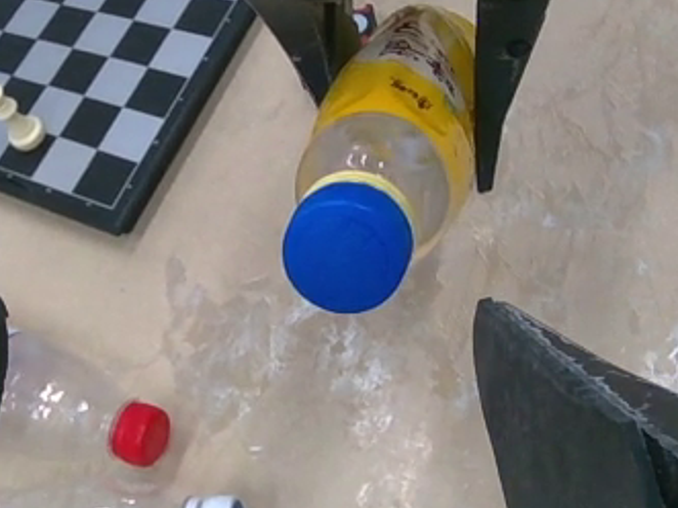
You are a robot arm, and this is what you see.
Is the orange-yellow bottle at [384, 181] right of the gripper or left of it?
Right!
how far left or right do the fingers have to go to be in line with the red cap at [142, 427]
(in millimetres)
63 mm left to line up with the red cap at [142, 427].
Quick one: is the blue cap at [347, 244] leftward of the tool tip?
no
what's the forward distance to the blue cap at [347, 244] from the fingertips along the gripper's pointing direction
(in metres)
0.036 m in the pointing direction.
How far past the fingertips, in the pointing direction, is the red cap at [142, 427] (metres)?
Something like 0.102 m.
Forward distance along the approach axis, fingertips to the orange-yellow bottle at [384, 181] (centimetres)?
Roughly 5.5 cm ahead of the tips.
